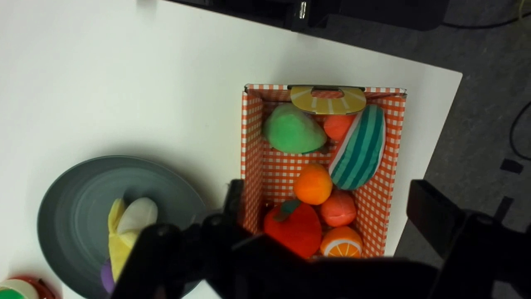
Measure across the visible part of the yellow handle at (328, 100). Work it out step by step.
Real size ≈ 7.8 cm
Edge pixels: (291, 99), (366, 101)
Size in the image = √((366 − 291)² + (101 − 99)²) = 75 px
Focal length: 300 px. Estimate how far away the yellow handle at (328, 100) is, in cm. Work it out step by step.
Distance from the camera = focal length × real size ÷ size in the image = 300 × 7.8 ÷ 75 = 31.2 cm
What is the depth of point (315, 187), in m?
0.41
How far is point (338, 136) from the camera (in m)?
0.39
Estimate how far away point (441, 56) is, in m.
1.13
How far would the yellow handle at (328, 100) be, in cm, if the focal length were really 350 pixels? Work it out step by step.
Distance from the camera = focal length × real size ÷ size in the image = 350 × 7.8 ÷ 75 = 36.4 cm
